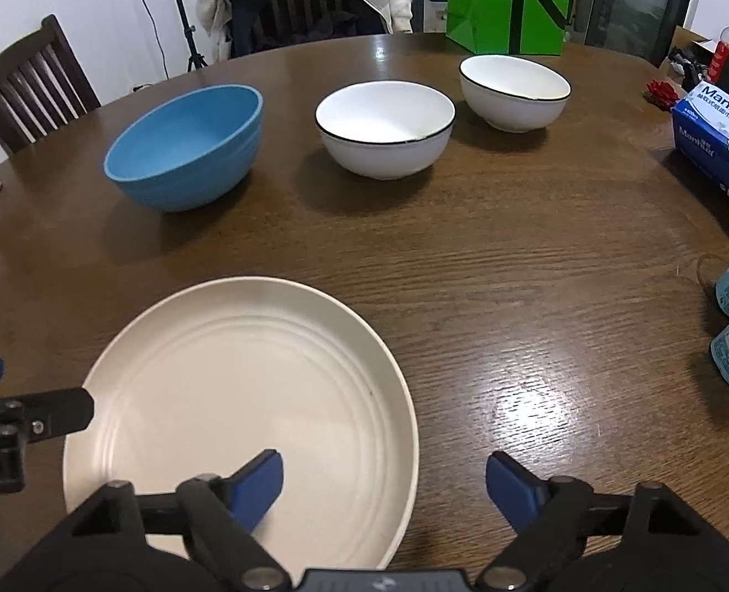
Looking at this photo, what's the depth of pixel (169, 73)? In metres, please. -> 1.438 m.
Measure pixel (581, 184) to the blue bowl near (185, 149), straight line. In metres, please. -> 0.385 m.
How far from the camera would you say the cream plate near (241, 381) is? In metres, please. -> 0.230 m.
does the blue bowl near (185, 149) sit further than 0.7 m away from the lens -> No.
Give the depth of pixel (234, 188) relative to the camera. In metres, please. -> 0.359 m.
